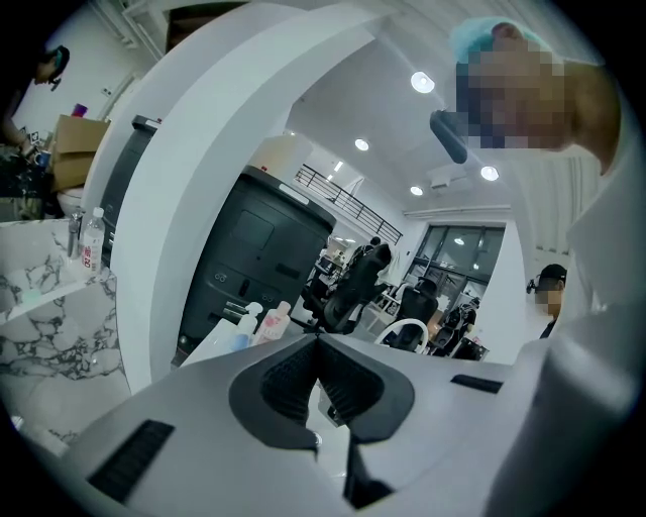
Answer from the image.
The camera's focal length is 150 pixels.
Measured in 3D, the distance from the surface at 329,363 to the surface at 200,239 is 0.57 meters.
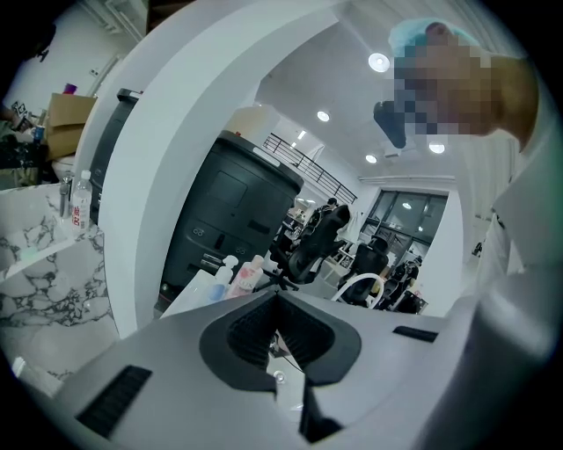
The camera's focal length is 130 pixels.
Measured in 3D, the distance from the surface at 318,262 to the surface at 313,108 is 5.91 meters.
